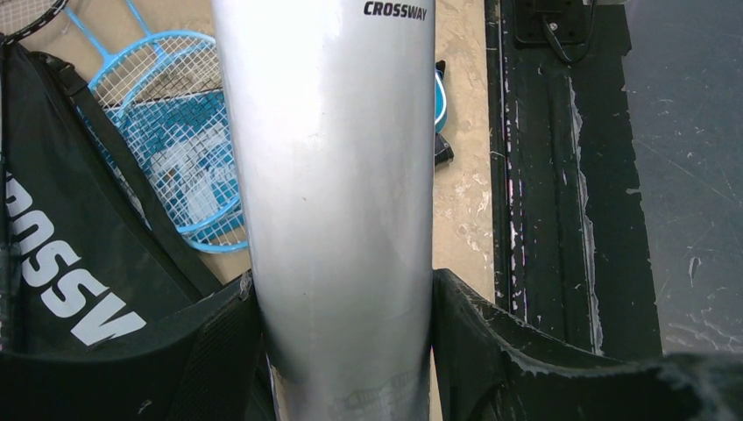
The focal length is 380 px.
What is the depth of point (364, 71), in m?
0.083
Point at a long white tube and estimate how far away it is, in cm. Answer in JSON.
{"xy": [326, 60], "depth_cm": 8.1}
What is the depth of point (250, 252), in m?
0.110
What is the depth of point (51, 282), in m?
0.340
